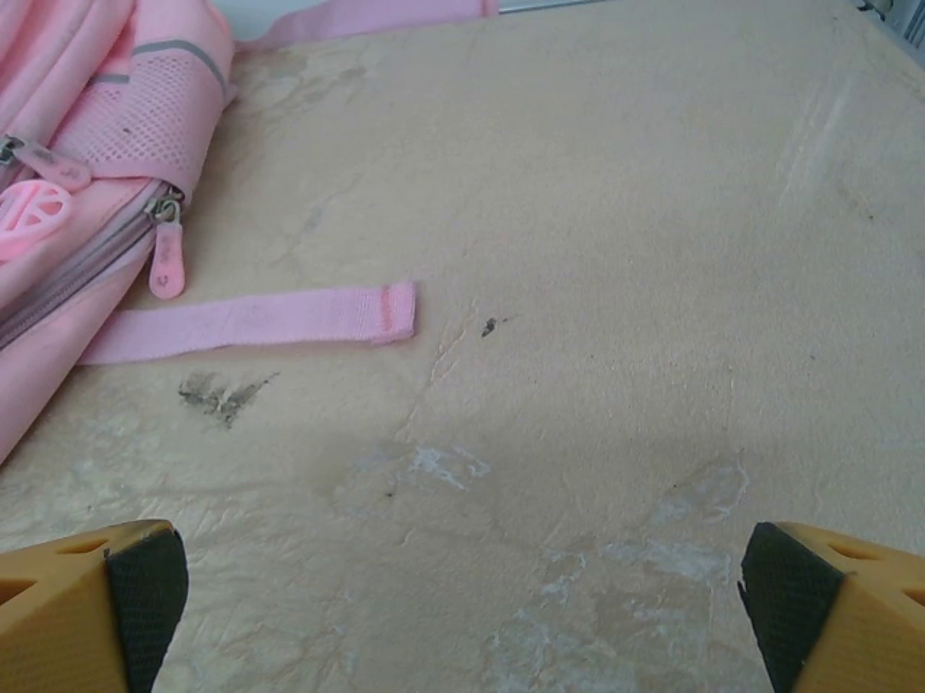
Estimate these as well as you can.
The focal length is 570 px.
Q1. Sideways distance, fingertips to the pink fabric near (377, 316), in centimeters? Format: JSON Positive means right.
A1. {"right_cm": -3.3}

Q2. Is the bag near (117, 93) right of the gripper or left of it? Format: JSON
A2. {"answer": "left"}

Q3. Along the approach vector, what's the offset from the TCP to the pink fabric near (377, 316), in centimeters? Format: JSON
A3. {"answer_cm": 12.7}

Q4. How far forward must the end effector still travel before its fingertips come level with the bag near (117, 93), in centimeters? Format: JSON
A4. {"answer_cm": 21.8}

